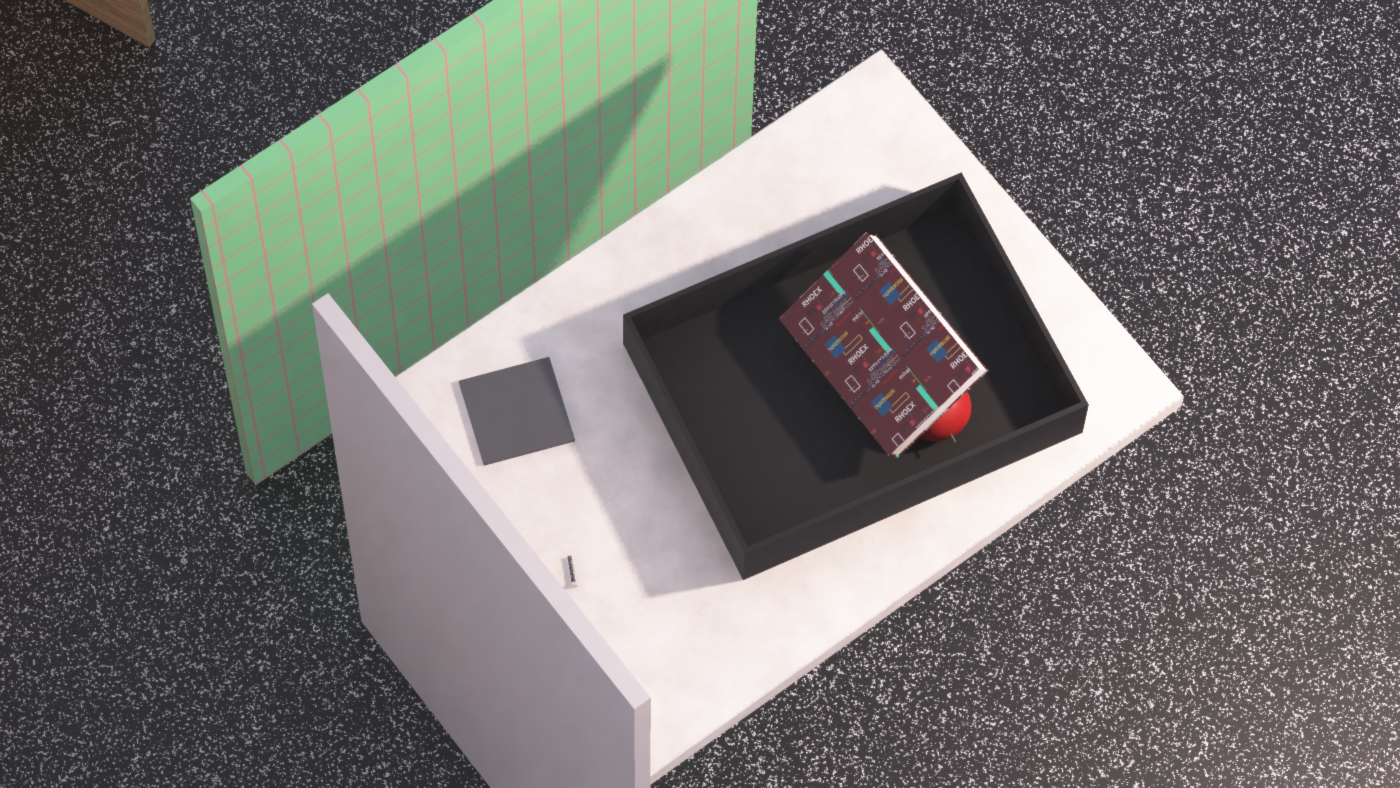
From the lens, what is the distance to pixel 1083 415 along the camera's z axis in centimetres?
489.3

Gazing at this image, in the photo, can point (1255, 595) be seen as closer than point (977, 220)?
No

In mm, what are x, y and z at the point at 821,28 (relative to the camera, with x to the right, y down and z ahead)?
(153, -460, 5845)

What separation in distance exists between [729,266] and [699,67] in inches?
20.14

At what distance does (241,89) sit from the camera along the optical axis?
580.1 cm

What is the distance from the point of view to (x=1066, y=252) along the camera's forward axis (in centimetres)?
572.2

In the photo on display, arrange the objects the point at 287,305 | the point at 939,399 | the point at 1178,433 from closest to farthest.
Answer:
the point at 939,399 → the point at 287,305 → the point at 1178,433

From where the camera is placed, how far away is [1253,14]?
19.224 ft

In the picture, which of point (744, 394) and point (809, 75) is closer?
point (744, 394)

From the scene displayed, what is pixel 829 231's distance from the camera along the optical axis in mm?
4949

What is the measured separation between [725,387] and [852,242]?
0.212 m

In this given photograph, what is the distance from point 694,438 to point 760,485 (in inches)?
3.47

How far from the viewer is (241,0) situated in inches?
230.39

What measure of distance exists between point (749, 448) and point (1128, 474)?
82.3cm

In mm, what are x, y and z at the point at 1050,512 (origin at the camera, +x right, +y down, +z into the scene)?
(421, 142, 5582)

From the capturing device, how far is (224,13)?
5844mm

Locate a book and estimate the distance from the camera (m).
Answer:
(883,345), 4.873 m

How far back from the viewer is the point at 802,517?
4894mm
